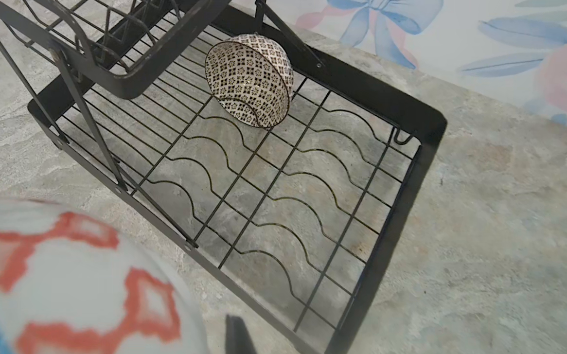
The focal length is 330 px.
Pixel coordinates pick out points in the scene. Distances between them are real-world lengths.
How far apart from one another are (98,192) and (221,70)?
215 mm

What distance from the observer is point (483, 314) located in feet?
1.360

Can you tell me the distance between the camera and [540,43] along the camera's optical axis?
1.549ft

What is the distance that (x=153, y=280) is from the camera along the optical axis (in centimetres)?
6.6

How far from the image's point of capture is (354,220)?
411 millimetres

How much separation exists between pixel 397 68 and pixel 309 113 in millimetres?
174

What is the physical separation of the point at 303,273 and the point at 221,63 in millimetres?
253

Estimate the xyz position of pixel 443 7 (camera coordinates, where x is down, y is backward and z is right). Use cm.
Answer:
(-20.4, -46.7, 19.4)

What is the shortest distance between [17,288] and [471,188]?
50.4 centimetres

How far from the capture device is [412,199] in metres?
0.366

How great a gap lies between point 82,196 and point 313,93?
0.328m

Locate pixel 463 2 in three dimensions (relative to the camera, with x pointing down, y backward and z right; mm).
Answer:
(-203, -457, 211)

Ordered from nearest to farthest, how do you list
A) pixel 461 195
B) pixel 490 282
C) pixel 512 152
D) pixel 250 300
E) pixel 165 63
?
pixel 165 63 → pixel 250 300 → pixel 490 282 → pixel 461 195 → pixel 512 152

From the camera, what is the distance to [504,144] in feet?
1.684

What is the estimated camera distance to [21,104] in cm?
38.4

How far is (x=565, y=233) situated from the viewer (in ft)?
1.557

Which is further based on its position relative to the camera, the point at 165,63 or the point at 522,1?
the point at 522,1

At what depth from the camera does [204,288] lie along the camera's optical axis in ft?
1.168

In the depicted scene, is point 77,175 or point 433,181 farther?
point 433,181

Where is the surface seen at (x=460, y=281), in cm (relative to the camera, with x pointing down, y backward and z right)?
(10.2, -42.3, 18.0)

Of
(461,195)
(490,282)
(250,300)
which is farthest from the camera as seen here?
(461,195)

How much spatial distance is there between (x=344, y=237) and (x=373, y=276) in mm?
76

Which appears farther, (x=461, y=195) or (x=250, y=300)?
(x=461, y=195)
